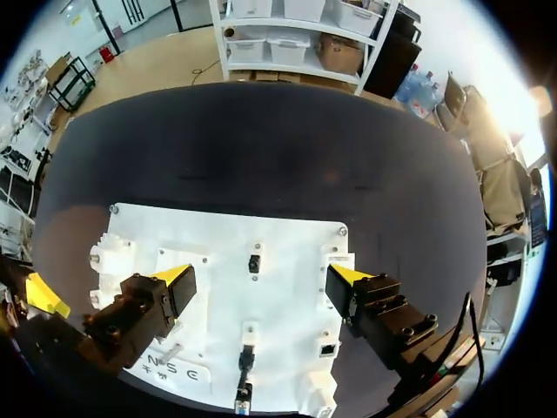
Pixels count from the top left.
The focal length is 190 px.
the small plug at (254, 264) distance from viewpoint: 0.153 meters
farther from viewpoint the point at (197, 140) vs the point at (329, 307): The point at (197, 140)
the point at (360, 71) distance from lens: 1.034 meters
